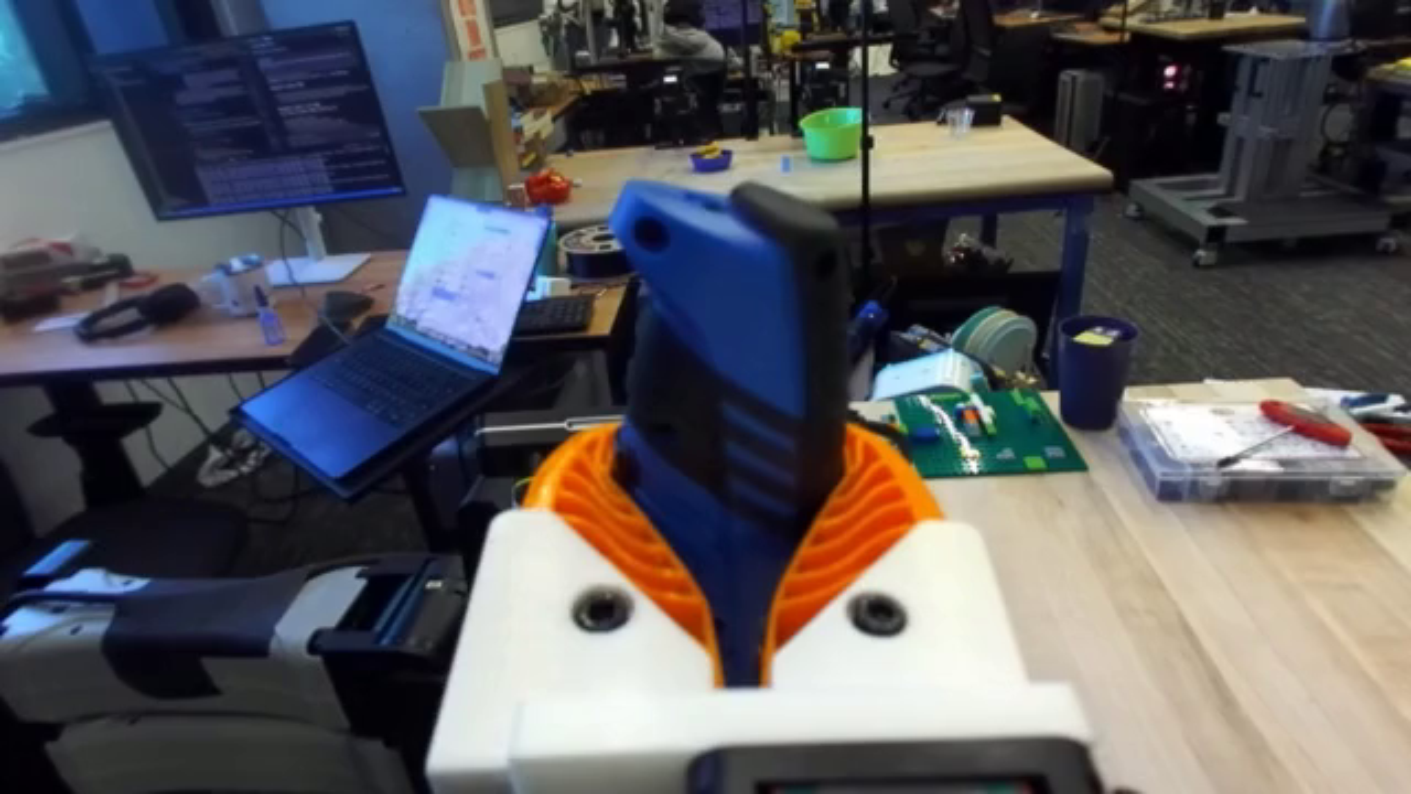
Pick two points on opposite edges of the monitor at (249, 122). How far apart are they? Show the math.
Real size ≈ 58.5 cm
Edge pixels: (121, 137), (381, 107)
Apparent size = sqrt((381 - 121)^2 + (137 - 107)^2) = 262 px
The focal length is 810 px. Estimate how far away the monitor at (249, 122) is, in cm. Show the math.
Depth = focal length * real size / apparent size = 810 * 58.5 / 262 = 180.9 cm
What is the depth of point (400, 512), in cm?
226.0
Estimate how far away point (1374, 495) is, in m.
0.705
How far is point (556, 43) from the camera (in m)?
4.584
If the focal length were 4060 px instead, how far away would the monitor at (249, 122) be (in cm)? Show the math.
Depth = focal length * real size / apparent size = 4060 * 58.5 / 262 = 906.5 cm
